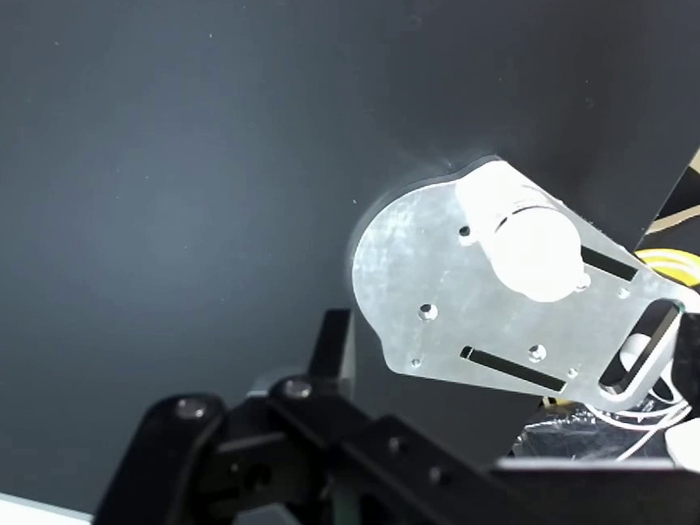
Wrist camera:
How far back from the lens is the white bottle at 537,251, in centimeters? 34.1 centimeters, roughly.
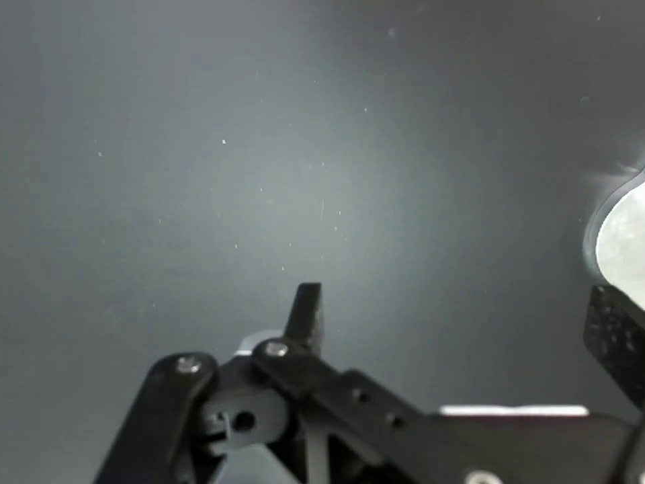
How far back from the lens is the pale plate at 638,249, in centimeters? 52.3 centimeters, roughly.
